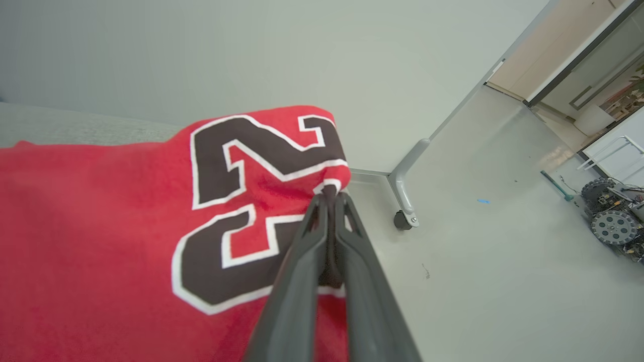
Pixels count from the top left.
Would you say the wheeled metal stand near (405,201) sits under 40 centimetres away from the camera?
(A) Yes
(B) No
B

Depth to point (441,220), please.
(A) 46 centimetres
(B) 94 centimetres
B

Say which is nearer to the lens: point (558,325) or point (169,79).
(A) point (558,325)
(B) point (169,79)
B

